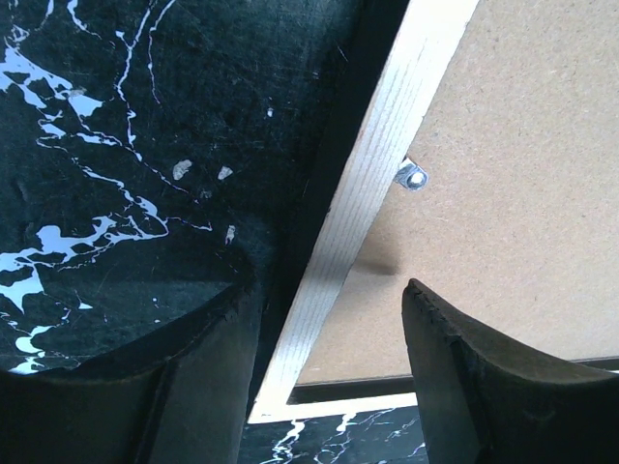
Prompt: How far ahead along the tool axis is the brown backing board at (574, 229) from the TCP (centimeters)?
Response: 3.1 centimeters

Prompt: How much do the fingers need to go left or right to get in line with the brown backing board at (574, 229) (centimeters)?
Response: 10.1 centimeters to the right

